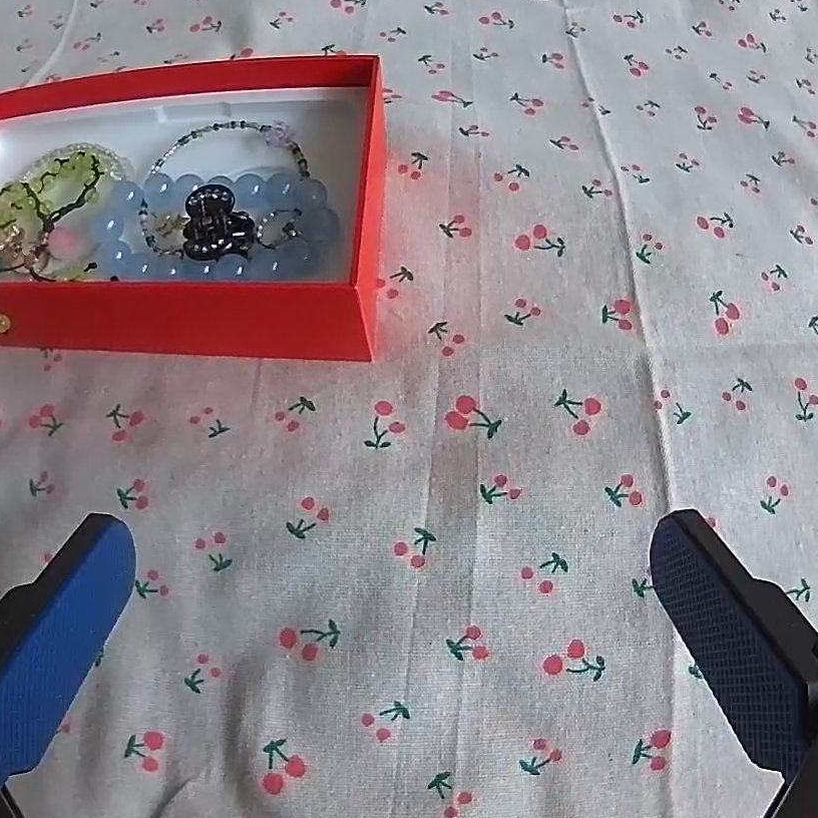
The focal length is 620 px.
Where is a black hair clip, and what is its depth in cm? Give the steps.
Position in the image: (213, 228)
Endpoints: (183, 222), (255, 222)
Size in the image = 255 - 183 = 72 px
True size ≈ 2.3 cm
Depth = focal length × true size / size in the image = 620 × 2.3 / 72 = 19.8 cm
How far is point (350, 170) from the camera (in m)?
0.197
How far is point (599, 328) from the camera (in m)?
0.211
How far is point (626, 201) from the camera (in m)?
0.234
